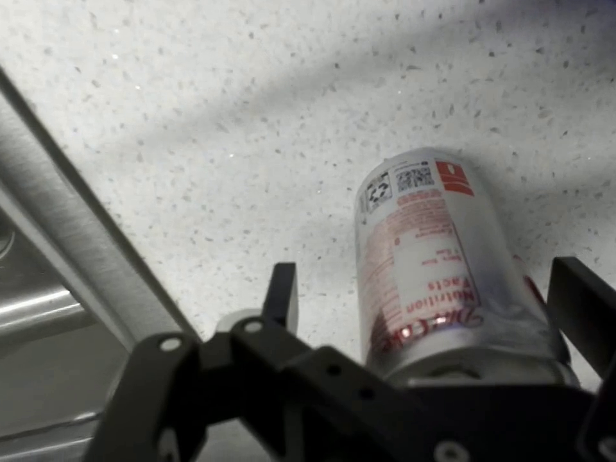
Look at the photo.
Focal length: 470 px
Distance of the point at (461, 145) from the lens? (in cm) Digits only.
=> 19.0
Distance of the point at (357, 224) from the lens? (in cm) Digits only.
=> 18.2
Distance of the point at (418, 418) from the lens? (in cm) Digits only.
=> 7.4
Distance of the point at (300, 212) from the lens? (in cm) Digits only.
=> 21.3
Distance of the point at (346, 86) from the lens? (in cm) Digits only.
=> 17.9
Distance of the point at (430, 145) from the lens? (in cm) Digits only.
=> 19.0
